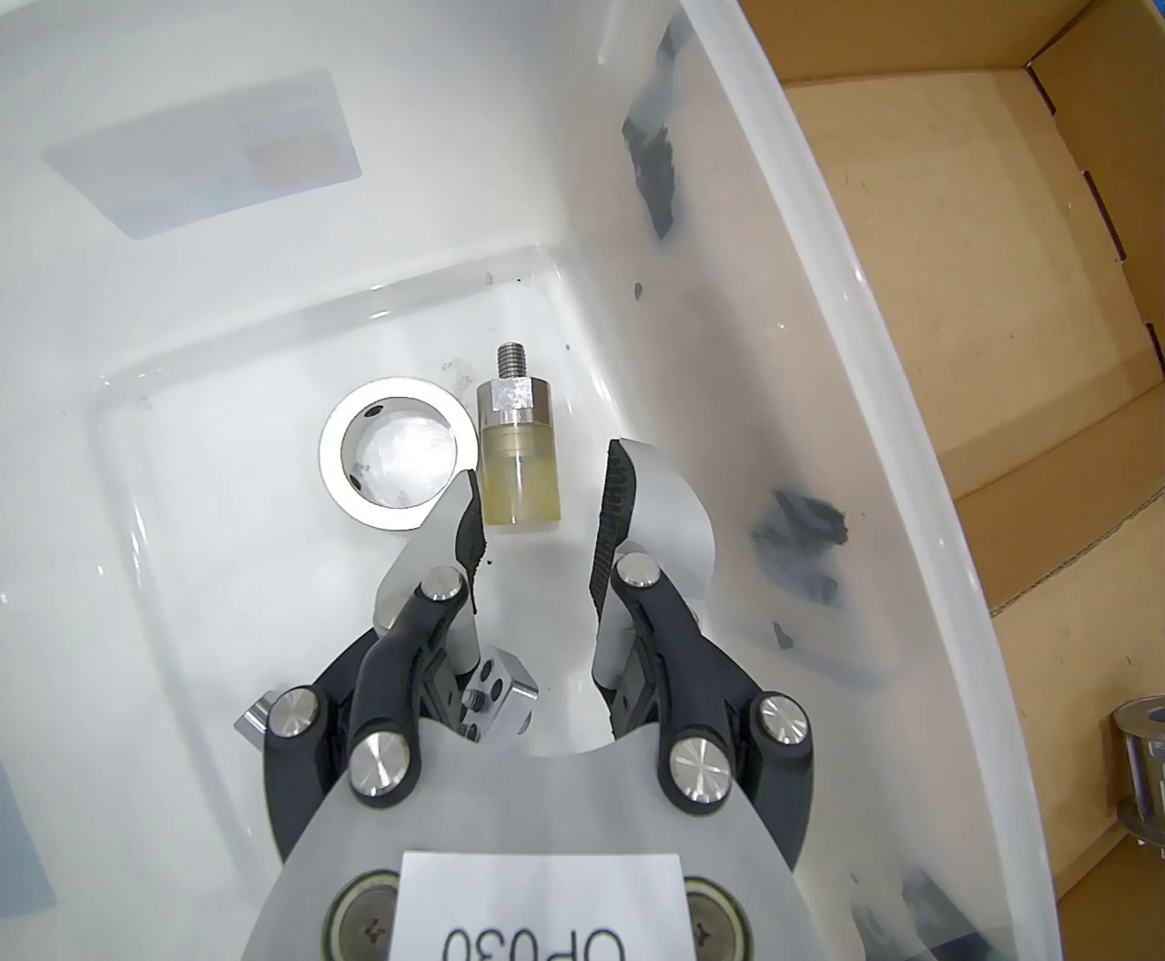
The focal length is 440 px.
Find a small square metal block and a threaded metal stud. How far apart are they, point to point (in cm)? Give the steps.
Small square metal block: pixel (498, 693), depth ≈ 12.9 cm
Threaded metal stud: pixel (517, 444), depth ≈ 13.4 cm
Difference in the image plane ≈ 7.3 cm
Depth difference = 13.4 - 12.9 = 0.5 cm
Distance = √(difference in the image plane² + depth difference²) = √(7.3² + 0.5²) = 7.3 cm
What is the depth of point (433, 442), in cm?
15.2
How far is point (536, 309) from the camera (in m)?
0.160
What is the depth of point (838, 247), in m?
0.071
